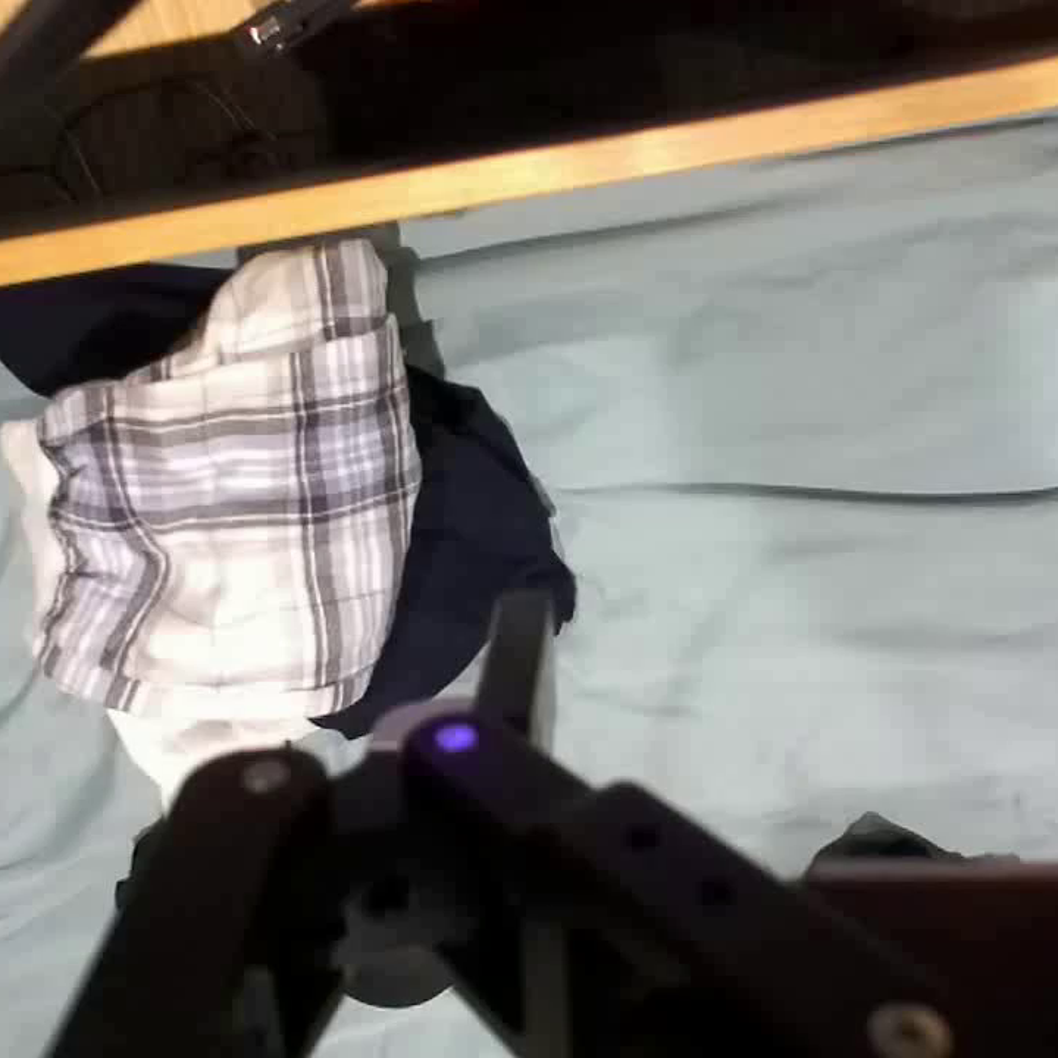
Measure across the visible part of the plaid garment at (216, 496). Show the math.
Actual size ≈ 20.0 cm
Edges: (193, 335), (250, 719)
Apparent size = √((250 - 193)² + (719 - 335)²) = 388 px
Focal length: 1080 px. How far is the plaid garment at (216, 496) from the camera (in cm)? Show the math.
Distance = focal length · actual size / apparent size = 1080 · 20.0 / 388 = 55.7 cm
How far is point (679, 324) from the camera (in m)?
0.627
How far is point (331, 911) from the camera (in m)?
0.111
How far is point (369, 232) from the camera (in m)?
0.610
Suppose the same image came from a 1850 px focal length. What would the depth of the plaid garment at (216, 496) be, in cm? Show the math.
Distance = focal length · actual size / apparent size = 1850 · 20.0 / 388 = 95.4 cm
